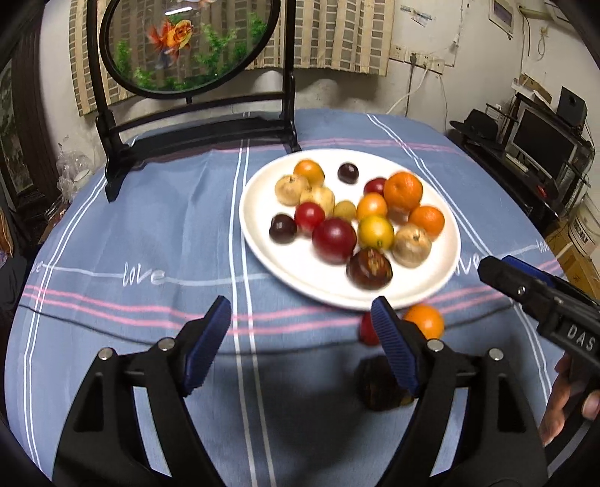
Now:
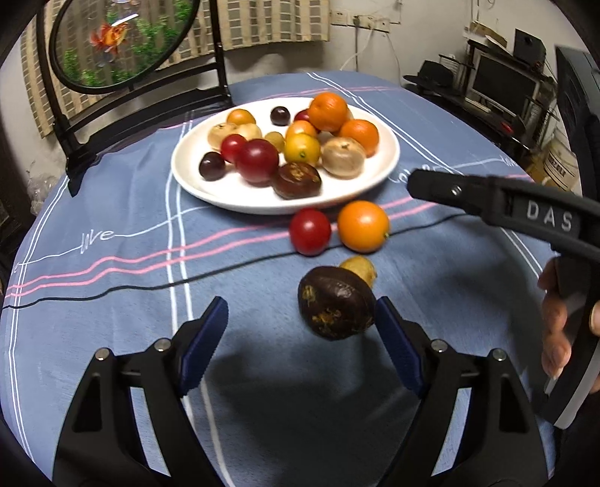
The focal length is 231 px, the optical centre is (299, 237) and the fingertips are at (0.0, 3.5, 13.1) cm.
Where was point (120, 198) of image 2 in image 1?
[171, 233]
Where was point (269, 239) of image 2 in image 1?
[339, 325]
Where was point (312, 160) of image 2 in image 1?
[386, 248]
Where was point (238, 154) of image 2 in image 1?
[315, 227]
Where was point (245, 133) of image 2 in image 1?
[320, 199]
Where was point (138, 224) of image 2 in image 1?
[195, 273]
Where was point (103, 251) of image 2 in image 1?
[154, 297]
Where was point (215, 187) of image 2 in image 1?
[285, 255]
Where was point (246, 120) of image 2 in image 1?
[316, 174]
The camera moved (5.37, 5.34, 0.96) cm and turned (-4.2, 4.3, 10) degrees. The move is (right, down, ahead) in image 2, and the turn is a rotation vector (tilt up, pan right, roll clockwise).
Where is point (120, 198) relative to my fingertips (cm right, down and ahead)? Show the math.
Same point in image 1: (171, 233)
Lens distortion: too large to triangulate
Estimated depth ≈ 22.1 cm
Right of the camera ≈ -22.4 cm
Down from the camera ≈ -4.9 cm
From the fingertips = (right, down, depth) - fingertips = (-22.4, -4.9, 22.1) - (0.0, 3.5, 13.1) = (-22.4, -8.4, 9.0) cm
Is that point where the fingertips would close? no
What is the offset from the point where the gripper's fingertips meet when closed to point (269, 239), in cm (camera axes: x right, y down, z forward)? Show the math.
Same point in image 1: (339, 325)
Lens distortion: small
With the camera's turn undone = (339, 325) rotated by (4.2, -4.3, -10) degrees = (333, 299)
Parallax in x = 333 - 269 = 64 px
Pixels from centre = 333 - 299 = 34 px
Depth = (focal length × move right - pixels from centre × move ahead) / parallax = (231 × 5.37 - 34 × 0.96) / 64 = (1240.47 - 32.64) / 64 = 1207.83 / 64 = 18.9 cm
Right of the camera = (x - centre x) × depth / focal length = (269 - 299) × 18.9 / 231 = -2.5 cm
Down from the camera = (y - centre y) × depth / focal length = (239 - 237) × 18.9 / 231 = 0.2 cm
From the fingertips = (right, down, depth) - fingertips = (-2.5, 0.2, 18.9) - (0.0, 3.5, 13.1) = (-2.5, -3.3, 5.8) cm
Is that point where the fingertips would close? no
